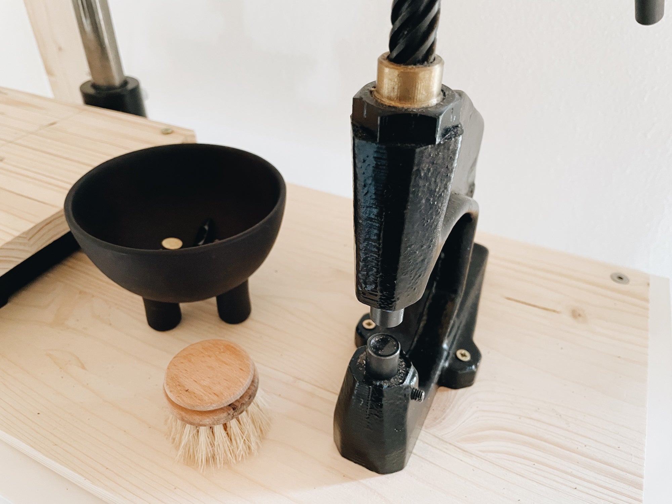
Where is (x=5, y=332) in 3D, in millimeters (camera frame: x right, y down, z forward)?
(-282, 68, 454)

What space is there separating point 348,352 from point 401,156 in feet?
0.83

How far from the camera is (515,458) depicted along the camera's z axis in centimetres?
37

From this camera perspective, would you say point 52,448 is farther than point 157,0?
No

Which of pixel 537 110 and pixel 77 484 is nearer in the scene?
pixel 77 484

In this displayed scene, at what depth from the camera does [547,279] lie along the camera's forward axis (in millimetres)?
526

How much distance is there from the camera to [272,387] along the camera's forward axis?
16.4 inches

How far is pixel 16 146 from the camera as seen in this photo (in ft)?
1.88

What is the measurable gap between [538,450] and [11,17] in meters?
0.98

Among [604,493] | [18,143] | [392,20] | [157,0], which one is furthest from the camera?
[157,0]

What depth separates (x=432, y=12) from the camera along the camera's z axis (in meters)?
0.21

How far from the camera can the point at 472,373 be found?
413 millimetres

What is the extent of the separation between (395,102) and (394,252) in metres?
0.07

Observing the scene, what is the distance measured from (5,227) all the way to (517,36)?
54cm

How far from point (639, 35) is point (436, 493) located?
1.58ft

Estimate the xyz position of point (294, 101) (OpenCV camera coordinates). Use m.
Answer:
(-0.06, -0.21, 0.75)

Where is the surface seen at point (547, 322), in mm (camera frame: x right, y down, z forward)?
(190, 63, 478)

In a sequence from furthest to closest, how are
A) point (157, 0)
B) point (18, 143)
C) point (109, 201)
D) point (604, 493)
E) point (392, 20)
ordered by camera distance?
1. point (157, 0)
2. point (18, 143)
3. point (109, 201)
4. point (604, 493)
5. point (392, 20)

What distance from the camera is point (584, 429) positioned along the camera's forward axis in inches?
15.3

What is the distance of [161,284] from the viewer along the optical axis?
0.36m

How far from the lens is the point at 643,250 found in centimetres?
66

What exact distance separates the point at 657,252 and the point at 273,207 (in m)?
0.50

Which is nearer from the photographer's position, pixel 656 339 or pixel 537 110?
pixel 656 339
